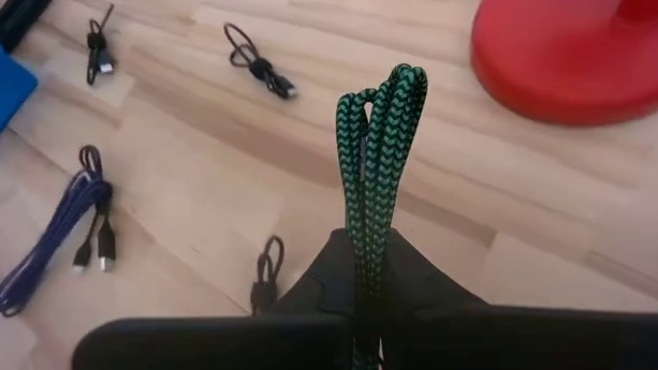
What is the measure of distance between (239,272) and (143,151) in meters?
0.19

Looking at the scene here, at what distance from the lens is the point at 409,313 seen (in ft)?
0.21

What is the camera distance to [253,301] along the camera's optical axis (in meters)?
0.26

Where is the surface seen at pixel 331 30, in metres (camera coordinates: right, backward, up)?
(0.002, -0.340, 0.152)

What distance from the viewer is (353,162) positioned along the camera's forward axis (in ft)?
0.32

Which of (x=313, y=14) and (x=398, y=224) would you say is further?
(x=313, y=14)

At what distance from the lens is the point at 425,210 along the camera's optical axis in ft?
0.83

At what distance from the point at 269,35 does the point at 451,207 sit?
257 mm

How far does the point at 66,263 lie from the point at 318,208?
0.908ft

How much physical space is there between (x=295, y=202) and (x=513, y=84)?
0.603 ft

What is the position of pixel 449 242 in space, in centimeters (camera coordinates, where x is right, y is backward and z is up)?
(8.3, -24.0, -4.0)

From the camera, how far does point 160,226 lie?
327mm

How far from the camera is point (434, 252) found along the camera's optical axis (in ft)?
0.79

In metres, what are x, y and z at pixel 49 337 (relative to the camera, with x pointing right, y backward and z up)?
(-0.265, -0.325, -0.145)

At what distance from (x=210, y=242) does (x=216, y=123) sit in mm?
121

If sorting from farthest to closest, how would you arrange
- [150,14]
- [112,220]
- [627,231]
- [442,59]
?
[150,14], [112,220], [442,59], [627,231]

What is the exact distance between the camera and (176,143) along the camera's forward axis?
35.6 centimetres

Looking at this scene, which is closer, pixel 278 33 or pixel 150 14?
pixel 278 33

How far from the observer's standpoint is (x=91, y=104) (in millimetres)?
428

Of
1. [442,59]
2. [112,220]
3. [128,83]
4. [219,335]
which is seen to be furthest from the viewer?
[128,83]

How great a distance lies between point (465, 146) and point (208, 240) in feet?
0.74

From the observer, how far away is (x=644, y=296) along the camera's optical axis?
197mm

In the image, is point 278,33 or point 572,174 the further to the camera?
point 278,33
